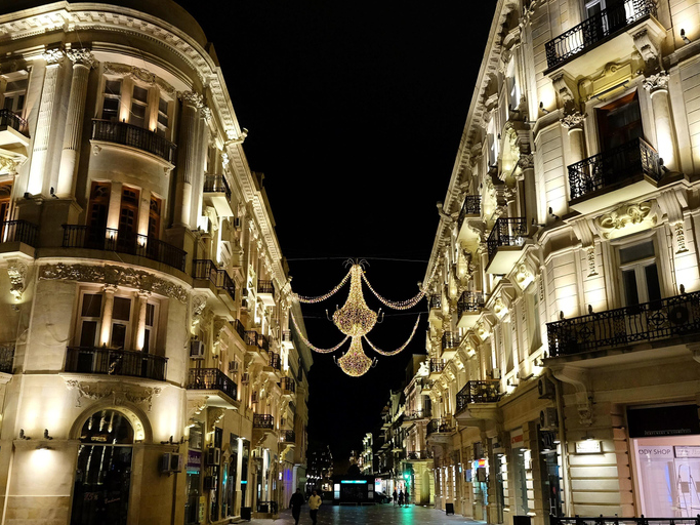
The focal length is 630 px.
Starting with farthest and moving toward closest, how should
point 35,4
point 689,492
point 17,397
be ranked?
point 35,4 → point 17,397 → point 689,492

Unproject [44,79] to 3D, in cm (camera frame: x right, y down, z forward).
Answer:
(-1144, -685, 2352)

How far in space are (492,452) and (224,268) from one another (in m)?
15.4

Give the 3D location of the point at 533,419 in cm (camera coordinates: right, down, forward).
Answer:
(607, 521, 2066)

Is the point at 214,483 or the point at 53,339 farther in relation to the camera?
the point at 214,483

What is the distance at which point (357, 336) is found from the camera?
32717 mm

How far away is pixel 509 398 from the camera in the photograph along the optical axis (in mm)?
23580

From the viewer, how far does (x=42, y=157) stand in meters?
22.5

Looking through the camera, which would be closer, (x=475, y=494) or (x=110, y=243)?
(x=110, y=243)

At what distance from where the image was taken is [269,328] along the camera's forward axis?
148 feet

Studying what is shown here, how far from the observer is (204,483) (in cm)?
2551

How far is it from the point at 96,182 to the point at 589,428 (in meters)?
18.4

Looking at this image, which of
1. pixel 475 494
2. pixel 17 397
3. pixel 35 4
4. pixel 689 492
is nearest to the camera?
pixel 689 492

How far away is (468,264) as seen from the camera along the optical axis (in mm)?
32455

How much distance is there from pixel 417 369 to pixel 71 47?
57.2m

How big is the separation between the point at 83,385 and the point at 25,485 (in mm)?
3347

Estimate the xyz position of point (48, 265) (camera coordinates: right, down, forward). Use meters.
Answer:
(-10.18, 0.09, 21.22)

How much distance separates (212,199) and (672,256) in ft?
60.4

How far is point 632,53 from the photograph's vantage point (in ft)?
55.7

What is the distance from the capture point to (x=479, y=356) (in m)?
31.3

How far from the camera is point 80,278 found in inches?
837

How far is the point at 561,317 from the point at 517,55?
34.3 ft

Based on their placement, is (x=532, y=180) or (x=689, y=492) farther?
(x=532, y=180)
